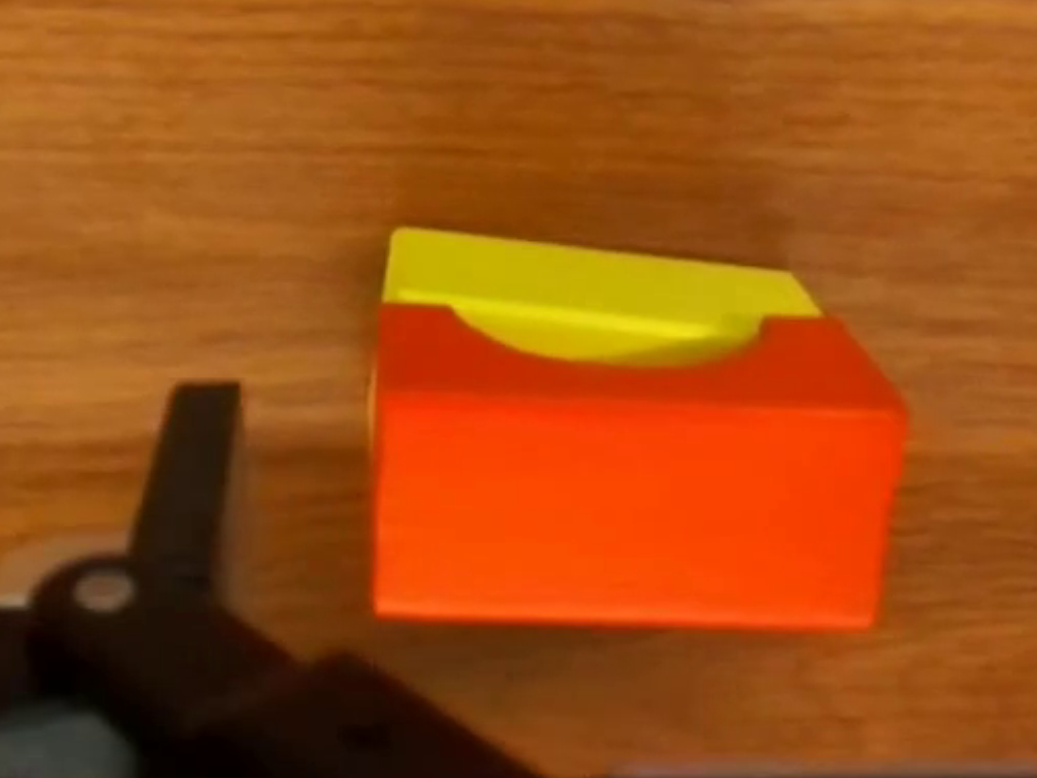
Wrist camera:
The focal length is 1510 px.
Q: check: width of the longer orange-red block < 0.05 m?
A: Yes
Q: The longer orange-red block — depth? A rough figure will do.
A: 0.19 m
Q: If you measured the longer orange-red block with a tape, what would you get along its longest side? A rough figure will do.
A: 0.07 m
